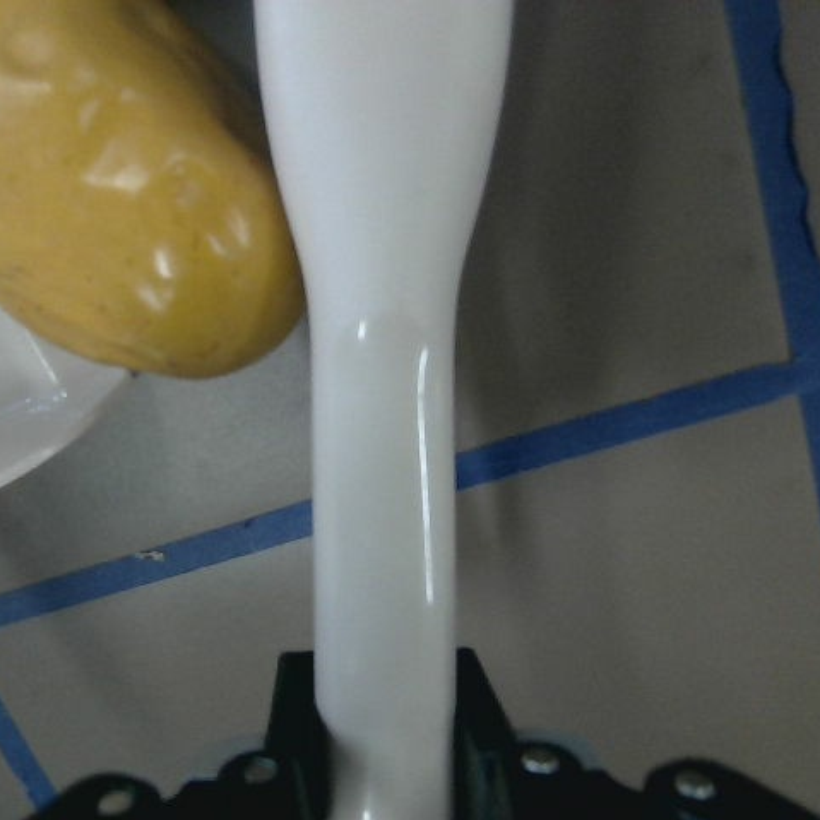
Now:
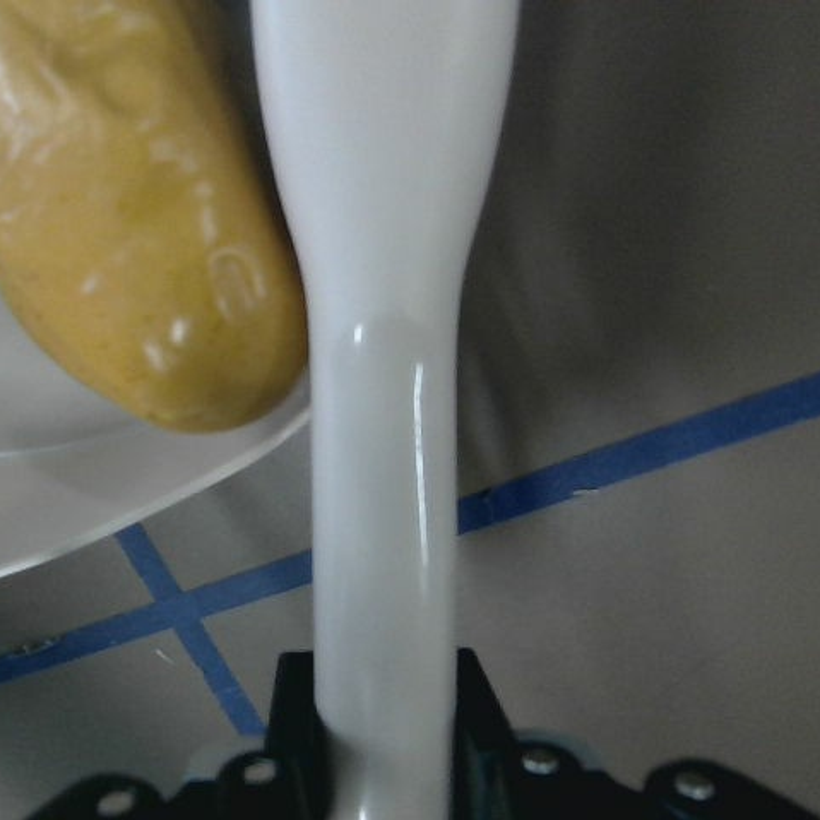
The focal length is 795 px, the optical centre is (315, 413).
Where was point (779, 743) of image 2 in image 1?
hidden
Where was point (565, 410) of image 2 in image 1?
hidden
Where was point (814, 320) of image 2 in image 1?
[535, 379]
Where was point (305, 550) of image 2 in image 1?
[71, 571]
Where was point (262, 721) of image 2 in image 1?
[27, 739]
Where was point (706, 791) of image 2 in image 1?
on the gripper
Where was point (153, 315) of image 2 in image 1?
moved
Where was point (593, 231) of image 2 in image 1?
hidden
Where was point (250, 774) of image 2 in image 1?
on the gripper
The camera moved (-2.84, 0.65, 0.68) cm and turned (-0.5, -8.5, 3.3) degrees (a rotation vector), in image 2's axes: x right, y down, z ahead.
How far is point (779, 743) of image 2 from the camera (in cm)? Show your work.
Match in image 1: hidden, so can't triangulate
Depth ≈ 20.9 cm
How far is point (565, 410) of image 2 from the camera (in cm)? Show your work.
Match in image 1: hidden, so can't triangulate
Depth ≈ 18.7 cm
